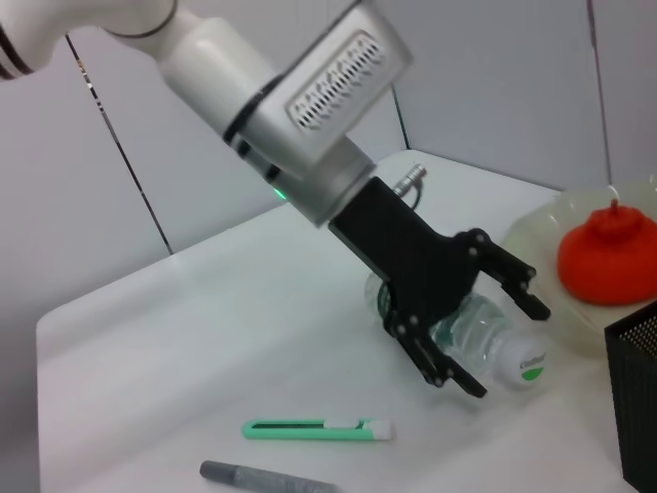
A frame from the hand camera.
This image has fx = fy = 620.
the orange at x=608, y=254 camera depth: 0.489 meters
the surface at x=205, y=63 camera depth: 0.372 meters
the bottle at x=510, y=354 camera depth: 0.437 meters
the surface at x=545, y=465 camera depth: 0.390 meters
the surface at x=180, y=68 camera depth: 0.377 meters
